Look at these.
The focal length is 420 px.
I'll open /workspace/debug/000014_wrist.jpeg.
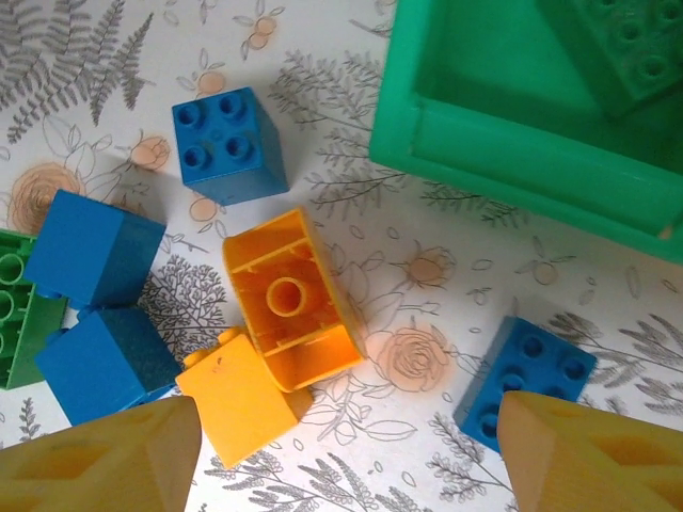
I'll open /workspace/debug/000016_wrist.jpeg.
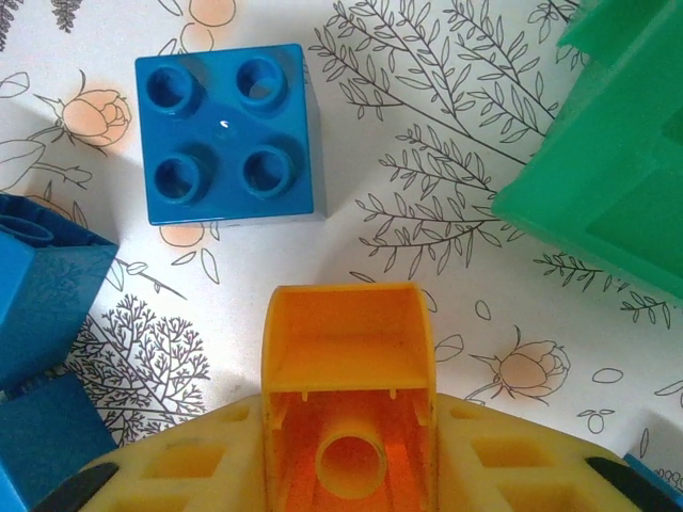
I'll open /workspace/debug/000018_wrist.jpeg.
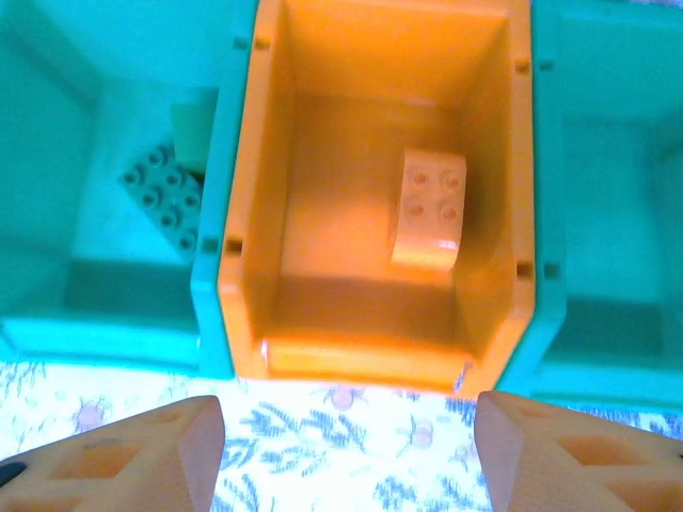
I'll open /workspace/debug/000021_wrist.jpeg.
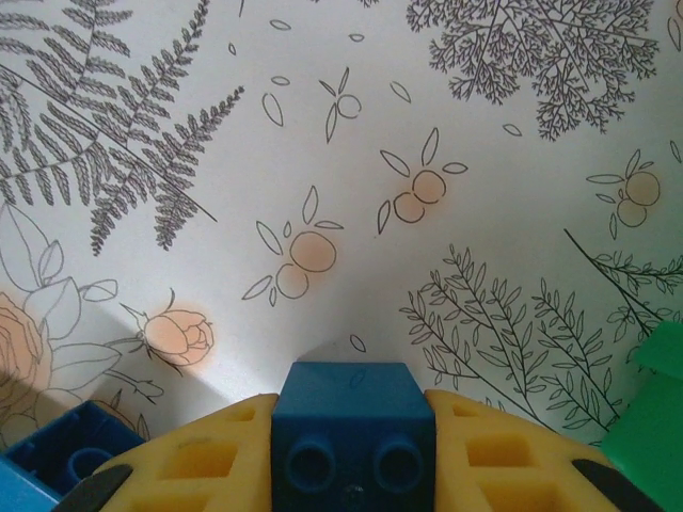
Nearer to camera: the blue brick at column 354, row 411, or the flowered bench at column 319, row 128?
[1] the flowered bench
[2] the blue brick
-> 2
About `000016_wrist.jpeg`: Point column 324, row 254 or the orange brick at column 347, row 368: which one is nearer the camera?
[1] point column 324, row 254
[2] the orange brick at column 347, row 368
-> 2
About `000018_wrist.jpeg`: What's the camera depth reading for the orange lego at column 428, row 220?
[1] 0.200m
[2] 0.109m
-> 1
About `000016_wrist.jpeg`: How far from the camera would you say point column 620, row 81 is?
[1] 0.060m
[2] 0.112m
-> 1
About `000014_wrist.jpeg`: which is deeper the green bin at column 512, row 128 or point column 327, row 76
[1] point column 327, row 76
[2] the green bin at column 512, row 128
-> 1
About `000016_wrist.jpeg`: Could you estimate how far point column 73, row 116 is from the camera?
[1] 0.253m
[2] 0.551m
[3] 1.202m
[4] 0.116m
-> 4
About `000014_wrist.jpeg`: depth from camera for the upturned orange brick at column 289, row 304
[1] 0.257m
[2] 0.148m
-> 2
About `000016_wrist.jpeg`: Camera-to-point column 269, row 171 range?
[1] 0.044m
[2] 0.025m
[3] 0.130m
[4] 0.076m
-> 4
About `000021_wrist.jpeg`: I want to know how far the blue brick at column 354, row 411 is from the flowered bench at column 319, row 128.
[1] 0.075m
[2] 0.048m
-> 1
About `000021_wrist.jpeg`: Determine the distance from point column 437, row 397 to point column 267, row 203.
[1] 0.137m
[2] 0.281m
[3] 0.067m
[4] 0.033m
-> 3
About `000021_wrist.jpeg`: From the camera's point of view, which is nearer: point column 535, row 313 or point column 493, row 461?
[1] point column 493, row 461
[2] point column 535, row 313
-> 1
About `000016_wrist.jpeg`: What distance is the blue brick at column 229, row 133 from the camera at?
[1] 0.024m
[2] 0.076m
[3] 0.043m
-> 2
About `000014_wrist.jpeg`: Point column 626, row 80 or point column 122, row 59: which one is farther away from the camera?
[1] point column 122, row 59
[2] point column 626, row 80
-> 1
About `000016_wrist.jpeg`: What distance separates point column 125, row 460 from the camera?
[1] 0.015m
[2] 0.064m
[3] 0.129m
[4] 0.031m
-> 2
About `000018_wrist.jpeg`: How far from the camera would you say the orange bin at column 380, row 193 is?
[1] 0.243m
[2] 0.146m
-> 1
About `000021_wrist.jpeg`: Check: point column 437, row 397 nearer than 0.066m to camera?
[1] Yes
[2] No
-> 2
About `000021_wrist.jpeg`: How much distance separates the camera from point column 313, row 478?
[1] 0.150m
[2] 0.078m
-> 2
